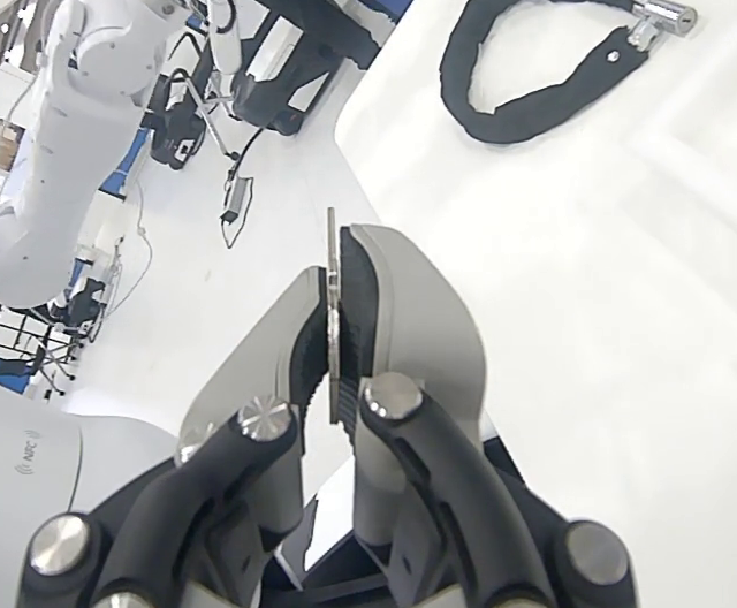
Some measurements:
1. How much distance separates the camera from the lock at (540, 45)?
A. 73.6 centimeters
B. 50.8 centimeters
B.
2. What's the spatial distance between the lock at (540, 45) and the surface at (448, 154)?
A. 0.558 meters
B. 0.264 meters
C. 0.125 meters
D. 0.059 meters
C.
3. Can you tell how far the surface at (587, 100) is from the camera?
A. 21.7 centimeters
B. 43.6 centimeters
B.
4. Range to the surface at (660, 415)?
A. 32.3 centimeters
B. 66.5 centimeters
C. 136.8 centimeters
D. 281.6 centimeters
A.
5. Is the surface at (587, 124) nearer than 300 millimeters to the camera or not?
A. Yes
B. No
B.
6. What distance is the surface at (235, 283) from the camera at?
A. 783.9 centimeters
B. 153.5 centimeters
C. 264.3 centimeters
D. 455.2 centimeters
C.
